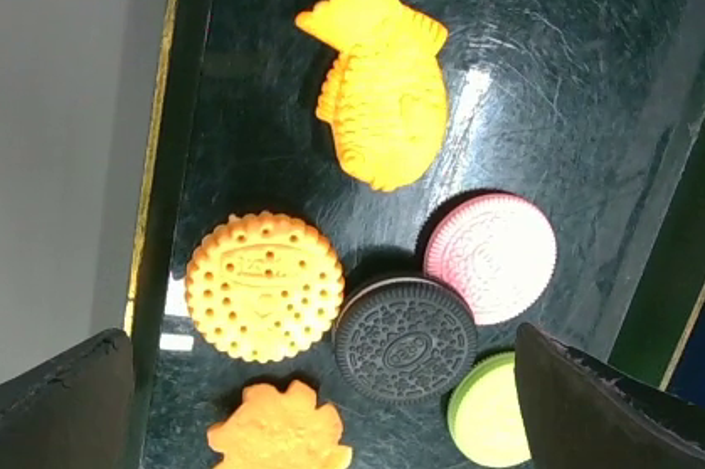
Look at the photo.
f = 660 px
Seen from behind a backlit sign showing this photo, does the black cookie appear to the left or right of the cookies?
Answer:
left
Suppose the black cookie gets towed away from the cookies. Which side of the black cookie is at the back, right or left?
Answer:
left
